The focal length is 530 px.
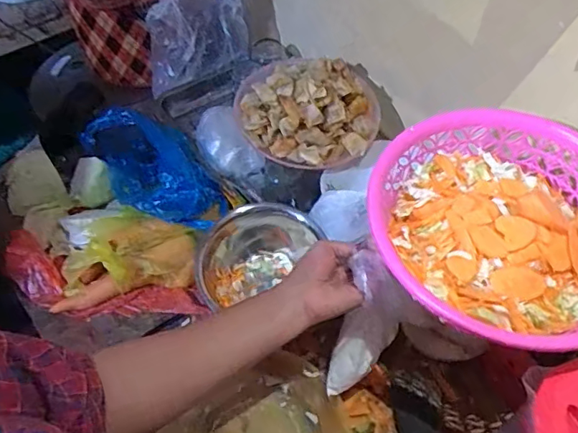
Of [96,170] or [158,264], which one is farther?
[96,170]

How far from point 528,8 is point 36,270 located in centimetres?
73.4

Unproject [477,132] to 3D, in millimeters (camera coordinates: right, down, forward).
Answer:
(205, -91, 574)

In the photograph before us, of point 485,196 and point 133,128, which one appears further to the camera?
point 133,128

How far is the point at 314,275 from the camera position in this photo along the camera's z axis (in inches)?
20.80

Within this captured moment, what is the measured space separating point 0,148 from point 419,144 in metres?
1.49

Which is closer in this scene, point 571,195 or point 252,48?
point 571,195

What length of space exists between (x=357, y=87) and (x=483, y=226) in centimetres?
34.4

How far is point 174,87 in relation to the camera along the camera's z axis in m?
1.03

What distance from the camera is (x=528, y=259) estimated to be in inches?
20.27

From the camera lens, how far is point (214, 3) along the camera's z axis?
0.95 meters

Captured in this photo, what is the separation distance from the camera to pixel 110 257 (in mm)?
739

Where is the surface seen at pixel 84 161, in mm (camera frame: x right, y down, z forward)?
(-325, -87, 838)

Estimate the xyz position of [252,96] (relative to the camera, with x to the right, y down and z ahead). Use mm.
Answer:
(-55, -183, 801)

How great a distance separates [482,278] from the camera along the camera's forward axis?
503 mm

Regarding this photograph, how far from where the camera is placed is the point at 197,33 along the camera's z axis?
0.97m

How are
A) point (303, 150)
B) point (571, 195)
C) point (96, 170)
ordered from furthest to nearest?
1. point (96, 170)
2. point (303, 150)
3. point (571, 195)

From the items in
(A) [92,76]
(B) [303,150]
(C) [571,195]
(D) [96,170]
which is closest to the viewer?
(C) [571,195]

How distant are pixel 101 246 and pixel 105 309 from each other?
0.290ft

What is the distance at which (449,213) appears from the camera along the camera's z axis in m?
0.54

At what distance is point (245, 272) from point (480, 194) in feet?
1.16

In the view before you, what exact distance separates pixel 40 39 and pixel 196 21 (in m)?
0.65

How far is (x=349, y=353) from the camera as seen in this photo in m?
0.60
